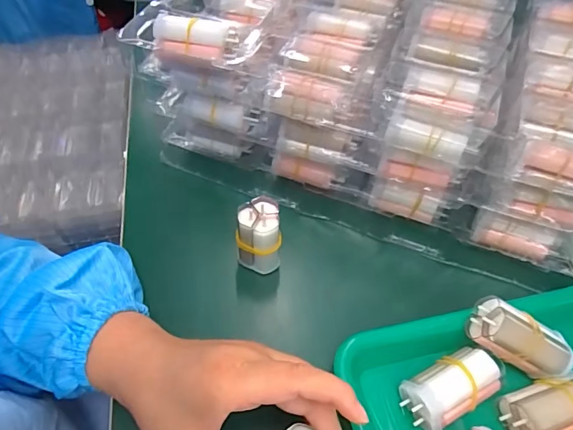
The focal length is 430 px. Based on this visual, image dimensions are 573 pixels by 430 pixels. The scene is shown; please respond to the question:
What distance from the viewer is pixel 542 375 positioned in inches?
12.45

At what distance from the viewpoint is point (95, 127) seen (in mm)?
709

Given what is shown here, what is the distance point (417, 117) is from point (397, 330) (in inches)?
6.55

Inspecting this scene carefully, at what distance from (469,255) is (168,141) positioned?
314 millimetres

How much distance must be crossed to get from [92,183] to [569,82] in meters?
0.599

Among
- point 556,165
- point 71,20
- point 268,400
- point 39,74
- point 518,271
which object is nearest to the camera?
point 268,400

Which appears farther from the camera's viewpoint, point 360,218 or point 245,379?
point 360,218

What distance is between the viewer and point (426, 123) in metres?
0.349

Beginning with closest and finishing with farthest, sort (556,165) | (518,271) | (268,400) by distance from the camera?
(268,400) → (556,165) → (518,271)

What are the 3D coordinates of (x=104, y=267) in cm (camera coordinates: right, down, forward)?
(-14.2, 4.1, 32.2)

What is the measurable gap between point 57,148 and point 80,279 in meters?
0.437

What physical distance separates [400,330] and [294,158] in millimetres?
188

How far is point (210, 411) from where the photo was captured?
223 millimetres

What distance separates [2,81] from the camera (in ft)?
2.449

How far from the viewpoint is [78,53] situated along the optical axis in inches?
31.40

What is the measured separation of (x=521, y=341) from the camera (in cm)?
30.5

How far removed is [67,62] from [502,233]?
31.13 inches

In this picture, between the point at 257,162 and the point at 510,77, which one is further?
the point at 257,162

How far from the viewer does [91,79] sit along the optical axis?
30.21 inches

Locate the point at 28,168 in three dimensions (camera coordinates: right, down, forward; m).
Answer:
(-0.390, -0.070, 0.622)

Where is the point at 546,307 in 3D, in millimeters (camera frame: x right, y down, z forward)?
(203, 73, 346)

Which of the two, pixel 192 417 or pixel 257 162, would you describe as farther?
pixel 257 162

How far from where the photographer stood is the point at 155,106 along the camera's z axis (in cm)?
40.0
